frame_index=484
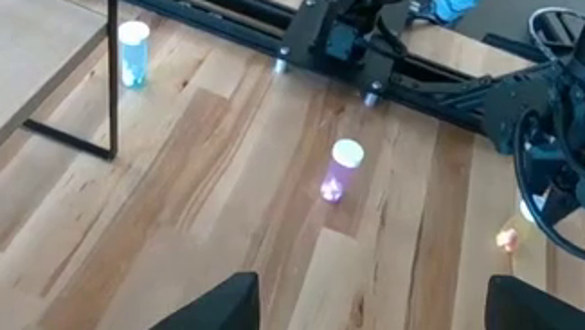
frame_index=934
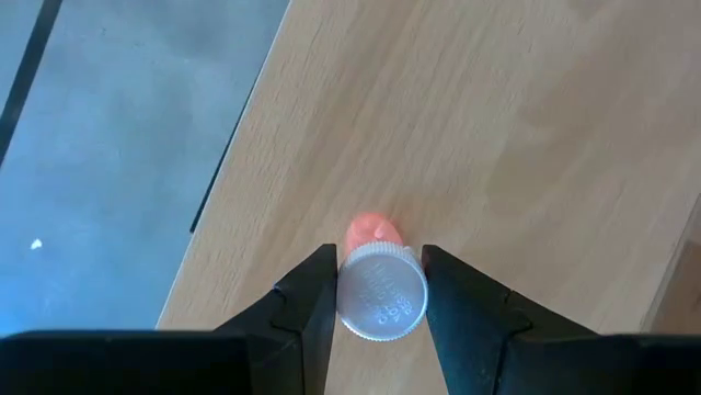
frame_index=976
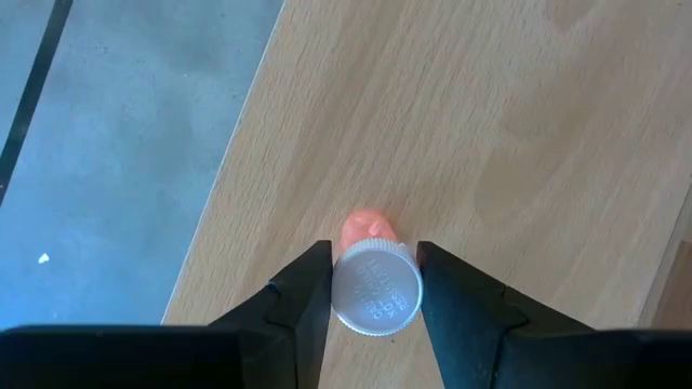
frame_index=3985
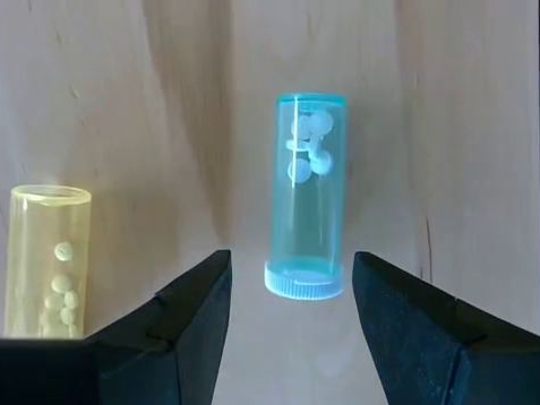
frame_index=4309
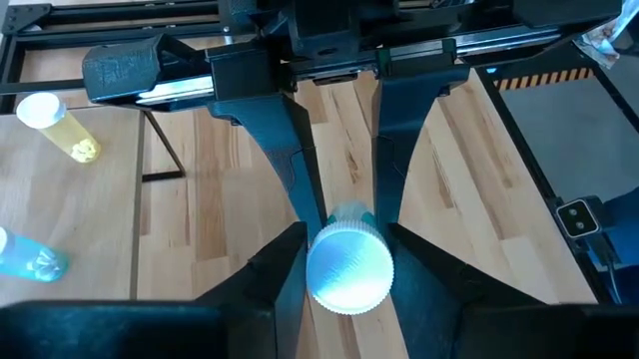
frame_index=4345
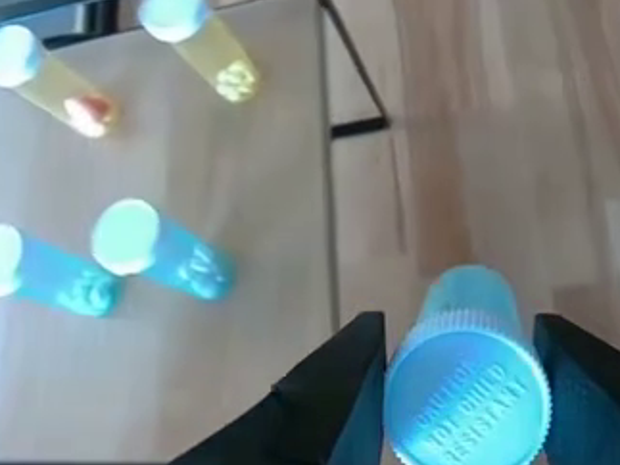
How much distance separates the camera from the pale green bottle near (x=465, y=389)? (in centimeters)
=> 8.4
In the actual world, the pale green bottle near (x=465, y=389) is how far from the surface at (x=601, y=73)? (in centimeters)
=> 38.3
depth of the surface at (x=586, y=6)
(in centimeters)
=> 41.6
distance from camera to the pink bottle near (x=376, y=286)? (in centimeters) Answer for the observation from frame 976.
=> 9.3
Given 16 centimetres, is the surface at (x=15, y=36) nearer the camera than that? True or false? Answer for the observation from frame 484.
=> false
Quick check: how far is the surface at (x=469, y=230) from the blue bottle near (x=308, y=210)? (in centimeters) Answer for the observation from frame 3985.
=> 7.7
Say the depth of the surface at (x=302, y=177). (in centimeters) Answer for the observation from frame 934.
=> 16.3
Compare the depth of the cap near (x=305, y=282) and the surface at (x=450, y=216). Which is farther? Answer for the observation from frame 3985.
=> surface at (x=450, y=216)
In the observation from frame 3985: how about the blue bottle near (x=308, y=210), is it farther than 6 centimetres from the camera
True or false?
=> true
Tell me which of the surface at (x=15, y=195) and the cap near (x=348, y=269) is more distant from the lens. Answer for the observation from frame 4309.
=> surface at (x=15, y=195)
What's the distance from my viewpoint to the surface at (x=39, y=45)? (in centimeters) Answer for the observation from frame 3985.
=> 11.9
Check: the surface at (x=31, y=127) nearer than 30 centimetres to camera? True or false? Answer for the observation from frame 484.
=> false
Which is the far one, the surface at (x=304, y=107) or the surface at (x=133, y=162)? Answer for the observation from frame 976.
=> surface at (x=133, y=162)
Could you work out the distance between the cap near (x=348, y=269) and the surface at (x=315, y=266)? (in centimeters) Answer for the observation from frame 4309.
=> 0.9
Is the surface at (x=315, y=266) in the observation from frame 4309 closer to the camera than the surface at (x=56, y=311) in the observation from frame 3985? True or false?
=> true
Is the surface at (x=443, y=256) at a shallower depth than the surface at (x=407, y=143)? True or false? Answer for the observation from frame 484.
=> true
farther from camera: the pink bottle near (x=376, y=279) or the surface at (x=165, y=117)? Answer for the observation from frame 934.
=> surface at (x=165, y=117)
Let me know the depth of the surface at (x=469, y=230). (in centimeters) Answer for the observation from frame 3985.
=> 14.5
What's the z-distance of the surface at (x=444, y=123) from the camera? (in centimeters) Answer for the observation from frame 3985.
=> 13.6
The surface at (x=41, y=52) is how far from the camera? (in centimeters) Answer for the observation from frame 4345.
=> 28.9
